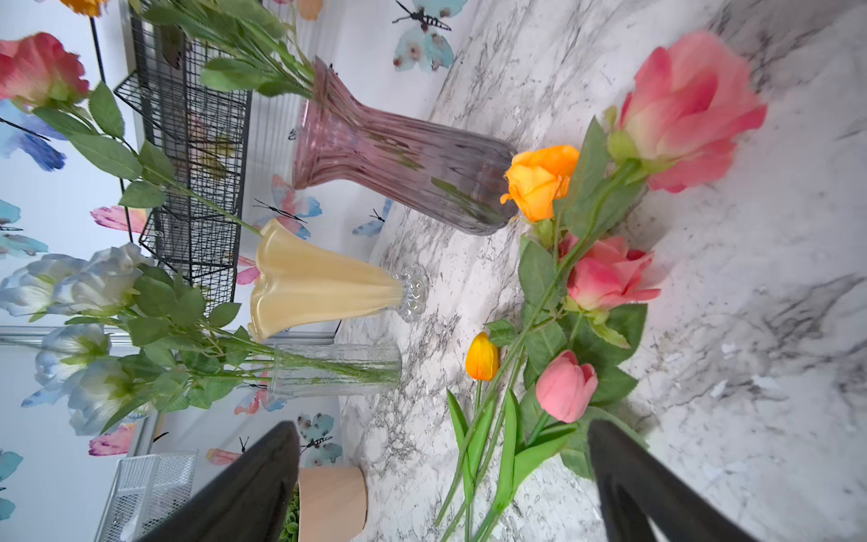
Prompt: What horizontal direction, left or right, takes the yellow vase @ column 314, row 285 to the pink tulip @ column 567, row 382 in this picture?
Response: Right.

Prompt: Answer right or left: where is the purple vase @ column 431, row 166 relative to the pink tulip @ column 567, row 382 in the photo?
Response: Left.

Prompt: Down or up: in the picture, where is the pink tulip @ column 567, row 382 compared with the yellow vase @ column 314, row 285?
Response: Down.

Prompt: Would the gripper's fingertips pass the purple vase @ column 431, row 166 on a forward move of 50 centimeters?
Response: Yes.

Prompt: Starting from the yellow vase @ column 314, row 285, which way in the image do you go to reach the purple vase @ column 431, row 166: up or down?
Response: Up.

Prompt: If the camera-carrying gripper advances 6 centimeters, do the fingertips travel past the point even with the pink tulip @ column 567, row 382?
Response: No.

